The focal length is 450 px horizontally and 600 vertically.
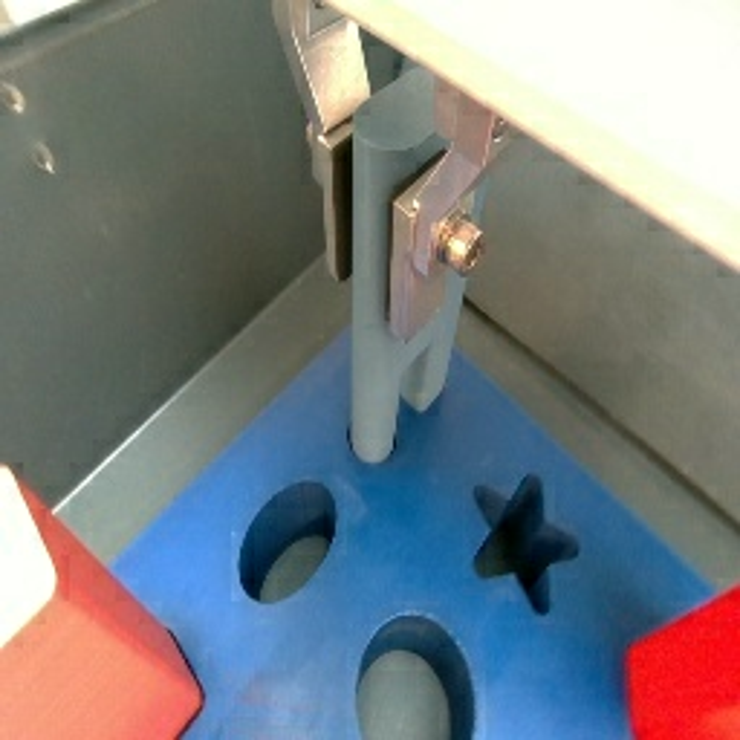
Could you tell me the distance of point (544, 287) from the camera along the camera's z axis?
28.3 centimetres

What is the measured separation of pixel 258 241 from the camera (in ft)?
0.944

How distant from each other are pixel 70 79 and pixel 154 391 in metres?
0.126

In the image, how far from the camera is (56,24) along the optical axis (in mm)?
188

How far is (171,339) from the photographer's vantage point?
263 millimetres

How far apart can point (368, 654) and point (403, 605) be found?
21 millimetres

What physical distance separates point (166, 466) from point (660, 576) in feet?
0.798

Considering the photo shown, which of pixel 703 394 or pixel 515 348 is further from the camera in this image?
pixel 515 348

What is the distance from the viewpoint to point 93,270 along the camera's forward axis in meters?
0.223

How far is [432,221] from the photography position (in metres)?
0.113

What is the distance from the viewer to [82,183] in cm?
21.0

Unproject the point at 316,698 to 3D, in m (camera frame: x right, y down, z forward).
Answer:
(-0.016, 0.089, 0.162)

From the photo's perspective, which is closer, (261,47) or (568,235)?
(261,47)

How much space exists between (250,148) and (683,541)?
11.54 inches

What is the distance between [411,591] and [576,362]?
16.2 centimetres

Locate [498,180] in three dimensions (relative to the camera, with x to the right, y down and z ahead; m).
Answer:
(0.090, -0.093, 0.294)

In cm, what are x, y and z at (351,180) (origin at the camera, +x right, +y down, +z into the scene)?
(-0.3, -4.3, 13.6)

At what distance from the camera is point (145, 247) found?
23.8cm

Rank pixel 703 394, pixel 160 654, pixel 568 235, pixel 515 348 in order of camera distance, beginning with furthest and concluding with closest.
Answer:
pixel 515 348
pixel 568 235
pixel 703 394
pixel 160 654

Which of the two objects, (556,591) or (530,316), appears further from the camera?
(530,316)

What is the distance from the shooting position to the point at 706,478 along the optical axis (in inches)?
9.62

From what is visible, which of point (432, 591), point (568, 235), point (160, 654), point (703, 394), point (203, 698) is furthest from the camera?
point (568, 235)

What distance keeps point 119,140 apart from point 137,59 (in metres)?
0.029
